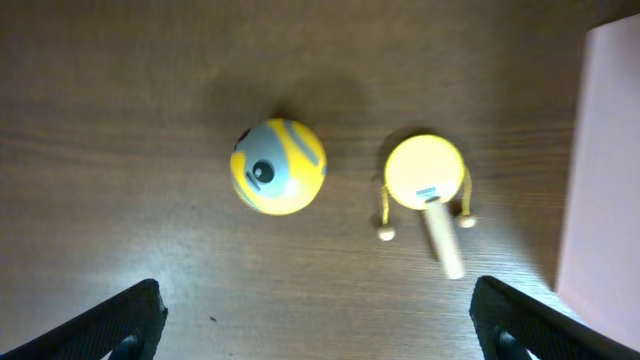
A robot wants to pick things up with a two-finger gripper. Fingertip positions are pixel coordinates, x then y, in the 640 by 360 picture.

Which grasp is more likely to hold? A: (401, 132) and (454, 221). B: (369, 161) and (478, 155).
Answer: B

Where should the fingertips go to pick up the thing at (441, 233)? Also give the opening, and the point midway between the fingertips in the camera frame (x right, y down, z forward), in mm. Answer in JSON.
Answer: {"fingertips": [[368, 189], [482, 170]], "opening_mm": 78, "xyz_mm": [71, 0, 224]}

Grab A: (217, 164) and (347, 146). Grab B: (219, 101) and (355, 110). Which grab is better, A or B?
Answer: A

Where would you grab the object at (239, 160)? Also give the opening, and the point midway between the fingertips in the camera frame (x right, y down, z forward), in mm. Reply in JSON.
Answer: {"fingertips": [[242, 115], [322, 209]], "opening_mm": 78, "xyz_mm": [-24, -11, 205]}

